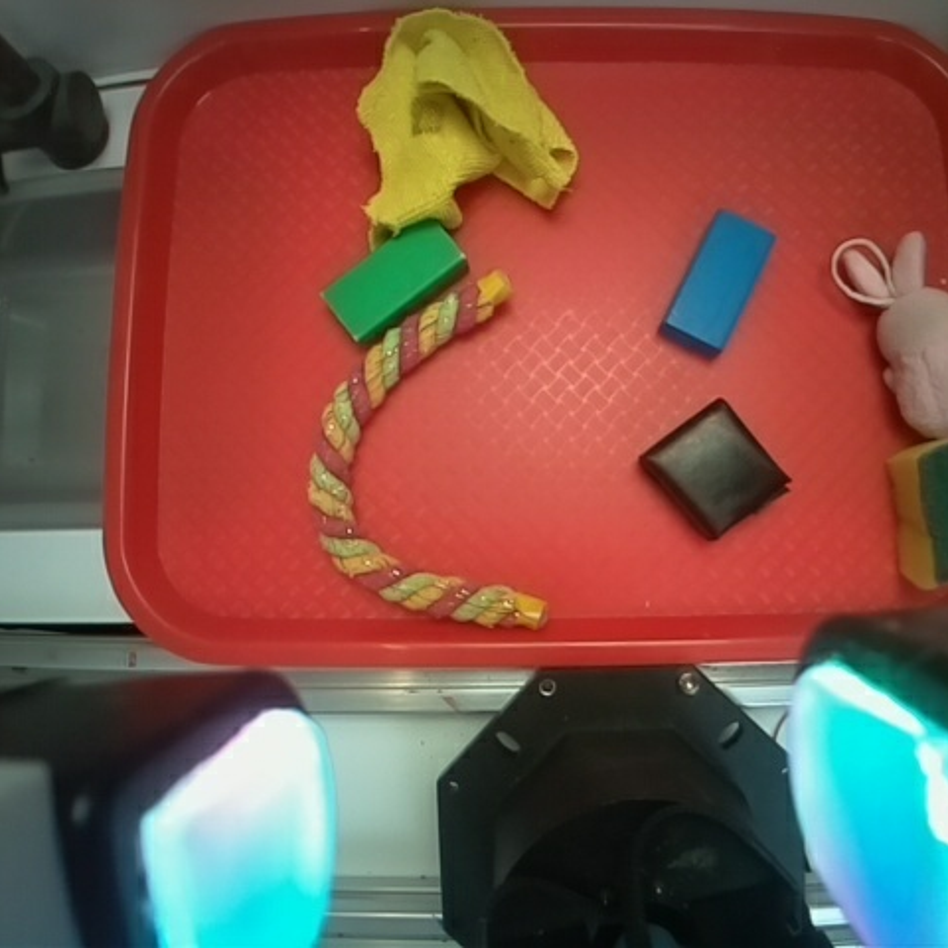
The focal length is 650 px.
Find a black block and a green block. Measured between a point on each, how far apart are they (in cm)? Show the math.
Black block: at (715, 467), depth ≈ 27.4 cm
Green block: at (395, 283), depth ≈ 27.7 cm
Difference across the image ≈ 15.7 cm
Depth difference = 27.7 - 27.4 = 0.3 cm
Distance = sqrt(difference across the image^2 + depth difference^2) = sqrt(15.7^2 + 0.3^2) = 15.7 cm
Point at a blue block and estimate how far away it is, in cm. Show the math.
Pixel: (719, 283)
Opposite edges: (688, 346), (750, 222)
Apparent size = sqrt((750 - 688)^2 + (346 - 222)^2) = 139 px
Real size ≈ 6.2 cm
Distance = focal length * real size / apparent size = 650 * 6.2 / 139 = 29.0 cm
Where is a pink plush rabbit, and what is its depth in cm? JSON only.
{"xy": [937, 350], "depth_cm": 26.9}
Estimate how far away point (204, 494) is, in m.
0.279
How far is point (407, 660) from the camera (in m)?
0.266
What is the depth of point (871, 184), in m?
0.301
